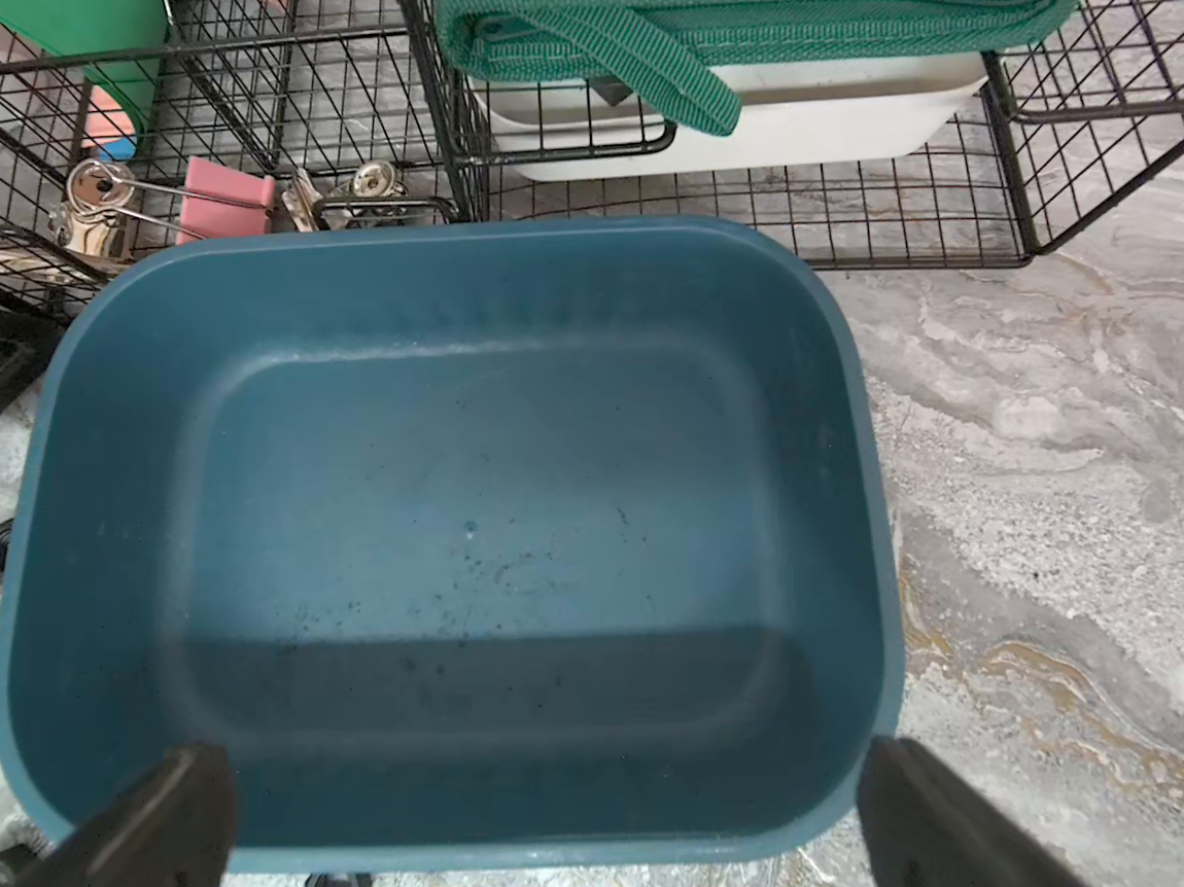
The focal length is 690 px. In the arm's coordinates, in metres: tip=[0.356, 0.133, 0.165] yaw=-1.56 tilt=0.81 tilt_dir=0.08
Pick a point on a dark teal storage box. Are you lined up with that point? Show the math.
Dark teal storage box: at (450, 525)
Spot straight below the gripper: (588, 696)
Offset right in the picture ~ -0.051 m
Offset up in the picture ~ 0.056 m
Picture right, in the arm's axes = (cos(yaw), sin(yaw)) = (cos(-1.56), sin(-1.56)) = (0.011, -1.000)
Picture up, in the arm's axes = (-sin(yaw), cos(yaw)) = (1.000, 0.011)
Move = offset right * picture right + offset up * picture up = -0.051 * (0.011, -1.000) + 0.056 * (1.000, 0.011) = (0.055, 0.052) m
New position = tip + move = (0.356, 0.133) + (0.055, 0.052) = (0.411, 0.185) m
Distance to move = sqrt(0.055**2 + 0.052**2) = 0.076 m
Lined up (within 0.02 m)? 0.076 >= 0.02, so no
